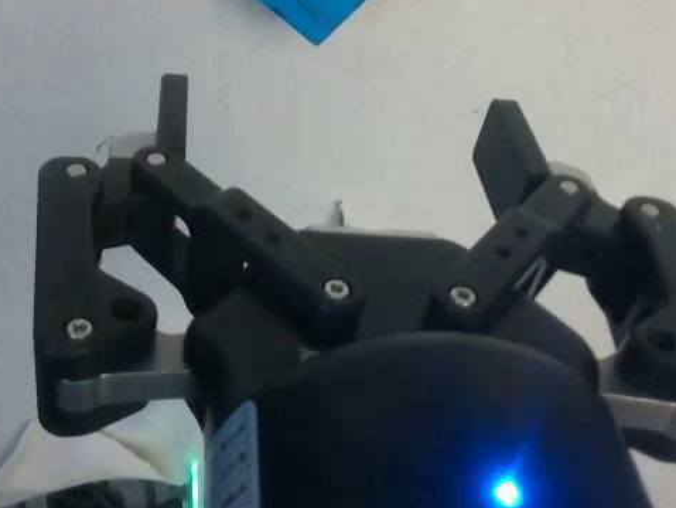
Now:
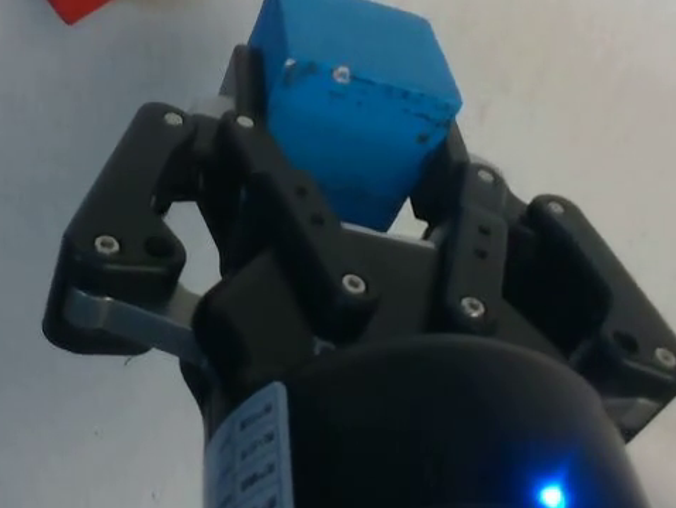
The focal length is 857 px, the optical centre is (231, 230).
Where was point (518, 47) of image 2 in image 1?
out of view
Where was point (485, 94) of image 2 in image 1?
out of view
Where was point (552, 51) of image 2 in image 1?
out of view
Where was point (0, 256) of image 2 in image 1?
out of view
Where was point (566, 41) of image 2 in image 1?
out of view
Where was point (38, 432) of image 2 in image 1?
[23, 225]
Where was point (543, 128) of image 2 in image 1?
out of view
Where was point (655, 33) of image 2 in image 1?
out of view
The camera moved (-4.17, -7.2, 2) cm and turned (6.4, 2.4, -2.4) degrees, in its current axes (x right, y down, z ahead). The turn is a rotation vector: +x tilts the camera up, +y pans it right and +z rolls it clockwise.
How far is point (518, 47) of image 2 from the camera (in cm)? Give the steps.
In image 1: out of view, so can't triangulate
Estimated depth ≈ 39.5 cm
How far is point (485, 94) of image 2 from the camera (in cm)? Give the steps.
In image 1: out of view, so can't triangulate
Estimated depth ≈ 40.8 cm
